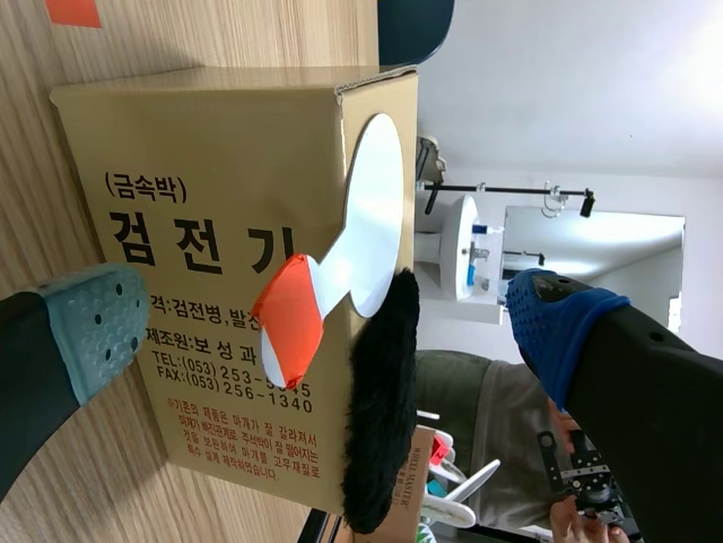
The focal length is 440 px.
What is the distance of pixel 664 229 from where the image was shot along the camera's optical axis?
7.457ft

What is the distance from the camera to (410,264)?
0.220m

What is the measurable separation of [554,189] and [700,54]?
600mm

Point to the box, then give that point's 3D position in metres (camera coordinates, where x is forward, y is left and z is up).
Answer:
(193, 158), at (0.134, 0.053, 0.034)

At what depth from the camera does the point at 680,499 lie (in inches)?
2.59

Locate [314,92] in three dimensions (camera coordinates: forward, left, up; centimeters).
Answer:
(11.5, 1.4, 4.6)

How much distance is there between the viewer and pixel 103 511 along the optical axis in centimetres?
18.4

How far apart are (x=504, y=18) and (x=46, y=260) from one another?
4.955 feet

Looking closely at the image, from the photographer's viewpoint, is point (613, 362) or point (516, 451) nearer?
point (613, 362)

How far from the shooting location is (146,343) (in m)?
0.182

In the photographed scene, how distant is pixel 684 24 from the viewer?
4.125ft

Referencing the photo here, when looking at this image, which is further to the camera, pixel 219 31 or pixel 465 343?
pixel 465 343

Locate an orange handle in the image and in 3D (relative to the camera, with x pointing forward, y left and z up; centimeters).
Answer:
(285,330), at (9.7, 1.8, -1.4)

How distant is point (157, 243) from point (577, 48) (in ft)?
5.367

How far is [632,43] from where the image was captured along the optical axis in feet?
4.472

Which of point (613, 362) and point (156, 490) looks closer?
point (613, 362)

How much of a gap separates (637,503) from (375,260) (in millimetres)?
103

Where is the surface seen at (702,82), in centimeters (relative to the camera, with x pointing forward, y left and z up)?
(149.0, -114.3, 63.9)

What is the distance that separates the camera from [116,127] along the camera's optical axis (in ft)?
0.454
